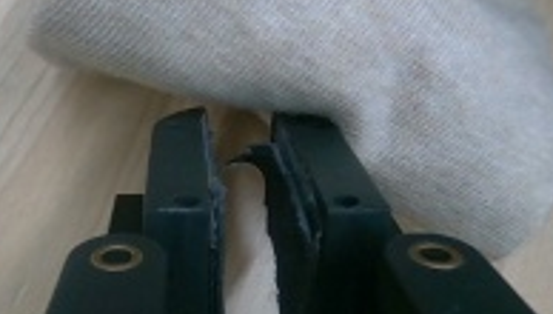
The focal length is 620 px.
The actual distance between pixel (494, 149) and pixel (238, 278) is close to 2 in.
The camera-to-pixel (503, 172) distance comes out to 4 in.
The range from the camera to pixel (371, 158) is 4 in.
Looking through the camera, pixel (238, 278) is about 5 in away.
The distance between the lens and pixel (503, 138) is 4 in.
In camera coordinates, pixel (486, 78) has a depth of 3 in.
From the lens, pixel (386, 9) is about 3 in away.
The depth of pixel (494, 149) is 4 in.
